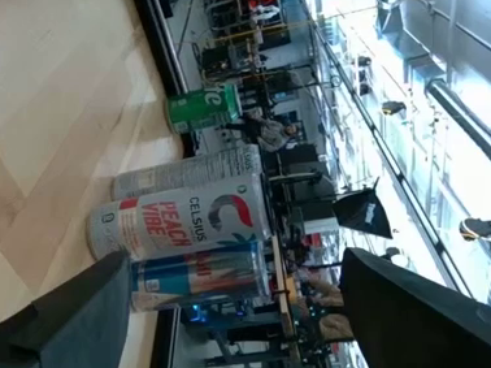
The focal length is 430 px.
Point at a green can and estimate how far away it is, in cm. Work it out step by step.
Pixel: (207, 108)
Edge pixels: (199, 90), (207, 126)
Span in pixels = √((207 - 199)² + (126 - 90)²) = 37 px
True span ≈ 6.3 cm
Distance = focal length · true span / span in pixels = 430 · 6.3 / 37 = 73.2 cm
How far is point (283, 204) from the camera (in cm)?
395.2
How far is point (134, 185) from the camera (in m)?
0.431
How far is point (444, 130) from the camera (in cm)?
407.4
